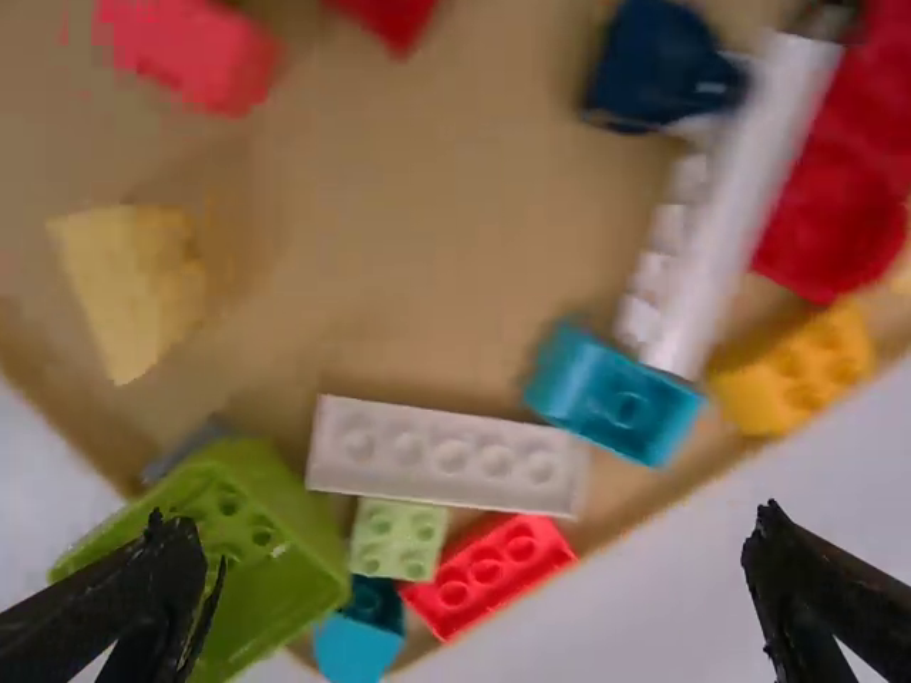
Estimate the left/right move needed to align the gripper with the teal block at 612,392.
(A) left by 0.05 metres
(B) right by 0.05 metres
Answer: B
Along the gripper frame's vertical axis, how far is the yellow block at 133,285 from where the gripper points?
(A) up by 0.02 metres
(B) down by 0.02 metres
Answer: A
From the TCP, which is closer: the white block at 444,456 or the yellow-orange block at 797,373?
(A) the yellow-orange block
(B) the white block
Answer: B
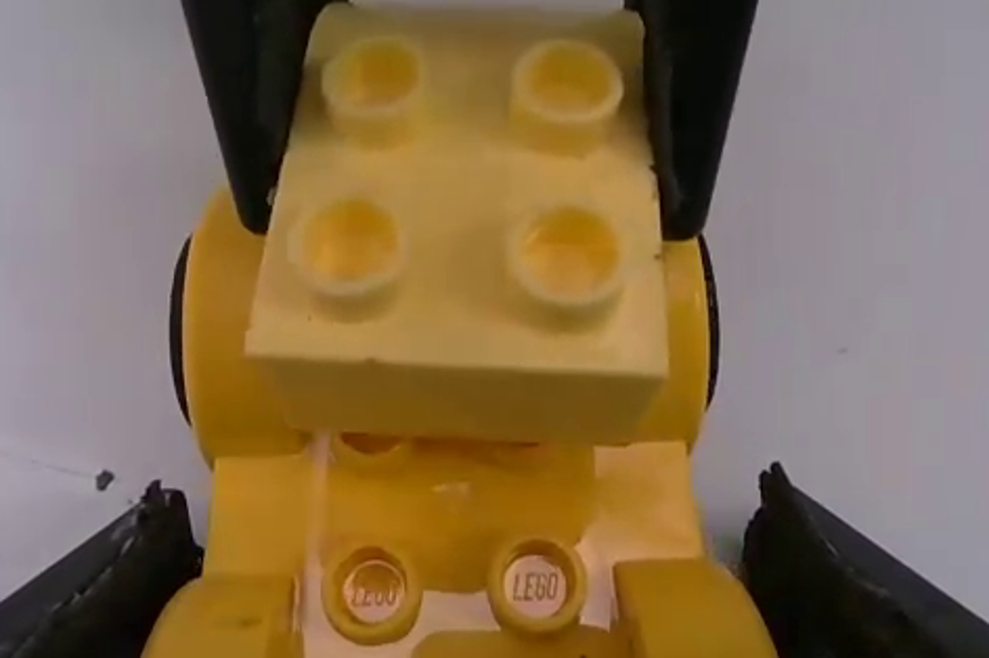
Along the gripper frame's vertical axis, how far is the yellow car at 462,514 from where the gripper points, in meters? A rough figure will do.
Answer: up by 0.01 metres
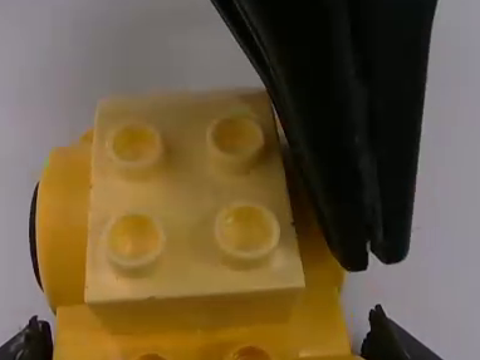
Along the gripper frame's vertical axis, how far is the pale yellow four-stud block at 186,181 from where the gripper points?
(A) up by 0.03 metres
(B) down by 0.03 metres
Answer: A
